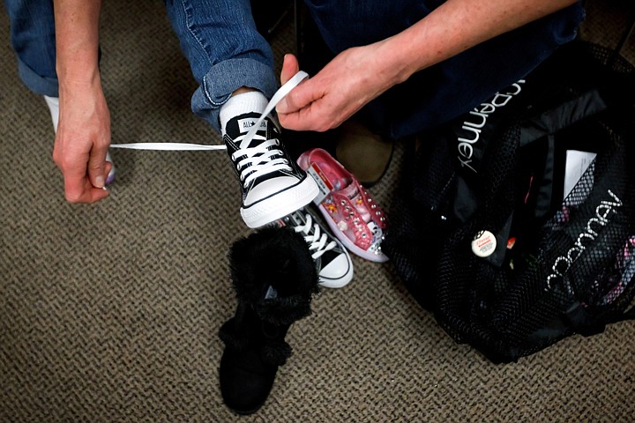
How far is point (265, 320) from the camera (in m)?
0.847
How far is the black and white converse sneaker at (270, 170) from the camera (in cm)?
80.4
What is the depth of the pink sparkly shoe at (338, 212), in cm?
103.9
